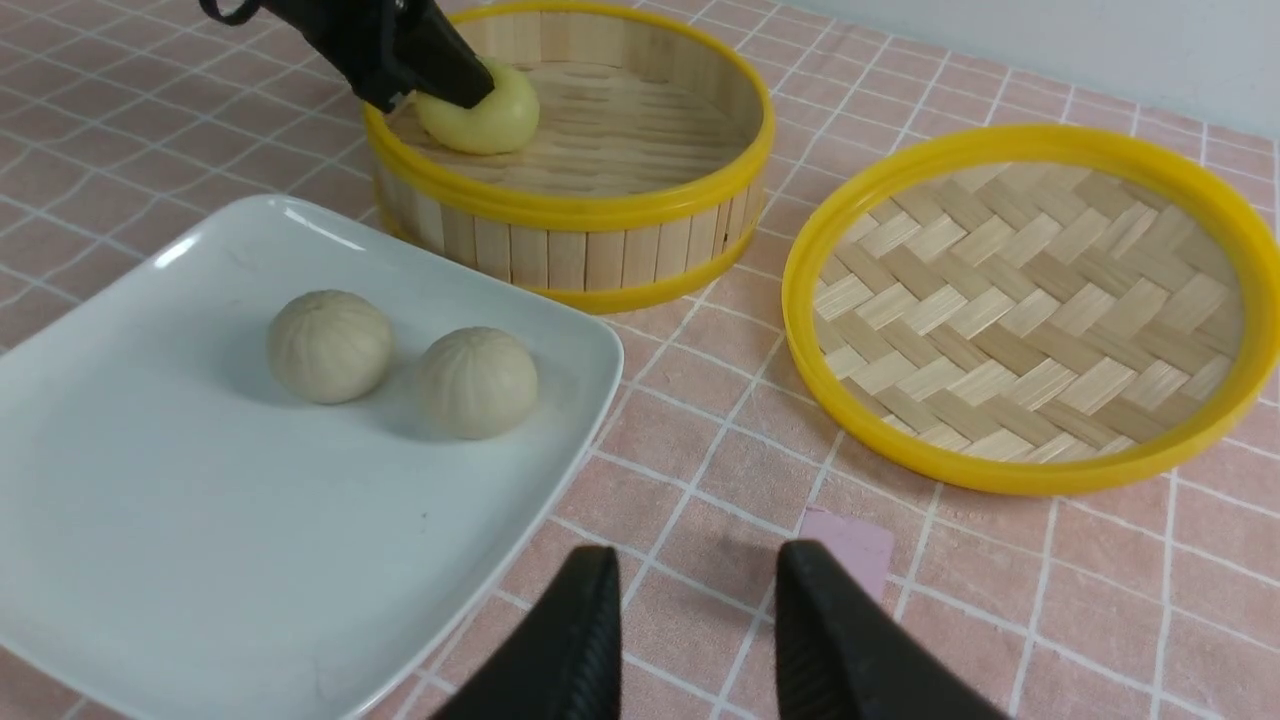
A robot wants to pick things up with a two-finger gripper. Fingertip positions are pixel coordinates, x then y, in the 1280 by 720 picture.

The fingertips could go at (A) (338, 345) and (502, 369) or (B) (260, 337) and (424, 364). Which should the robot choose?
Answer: B

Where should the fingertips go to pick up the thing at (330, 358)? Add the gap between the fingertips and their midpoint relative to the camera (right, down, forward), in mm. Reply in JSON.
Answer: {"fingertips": [[242, 400], [425, 333]], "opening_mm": 83, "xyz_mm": [-144, -5, 408]}

